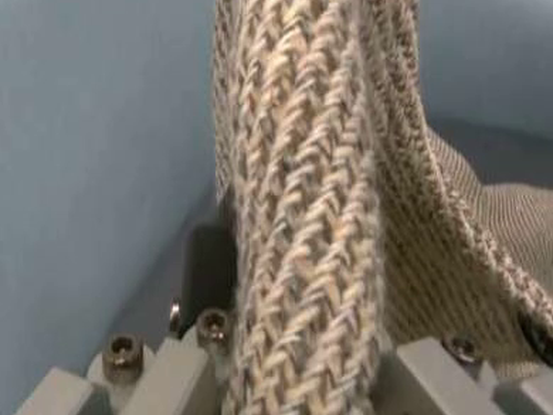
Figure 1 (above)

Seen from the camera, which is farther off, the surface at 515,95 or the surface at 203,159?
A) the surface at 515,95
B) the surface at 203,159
B) the surface at 203,159
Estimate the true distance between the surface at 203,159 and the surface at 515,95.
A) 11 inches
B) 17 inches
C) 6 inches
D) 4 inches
B) 17 inches
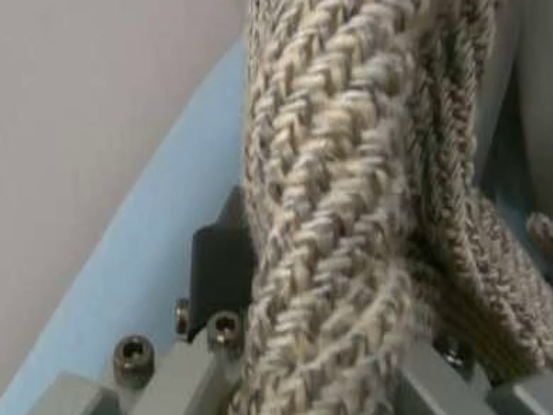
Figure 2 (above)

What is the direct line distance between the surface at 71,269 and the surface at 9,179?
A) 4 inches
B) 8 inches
A) 4 inches
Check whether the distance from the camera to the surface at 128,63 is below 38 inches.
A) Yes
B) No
A) Yes
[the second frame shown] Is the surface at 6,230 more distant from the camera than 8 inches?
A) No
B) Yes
B) Yes
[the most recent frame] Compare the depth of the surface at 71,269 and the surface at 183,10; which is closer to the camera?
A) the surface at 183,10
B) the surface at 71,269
B) the surface at 71,269
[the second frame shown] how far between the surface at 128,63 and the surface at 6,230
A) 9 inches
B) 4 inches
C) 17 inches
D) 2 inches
A) 9 inches
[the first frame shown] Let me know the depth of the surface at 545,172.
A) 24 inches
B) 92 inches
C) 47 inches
A) 24 inches
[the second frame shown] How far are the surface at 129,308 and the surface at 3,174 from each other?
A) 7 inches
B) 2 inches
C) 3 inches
A) 7 inches
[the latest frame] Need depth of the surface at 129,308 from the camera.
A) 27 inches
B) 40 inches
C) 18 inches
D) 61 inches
C) 18 inches
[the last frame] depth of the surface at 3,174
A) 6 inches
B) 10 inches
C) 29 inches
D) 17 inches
D) 17 inches
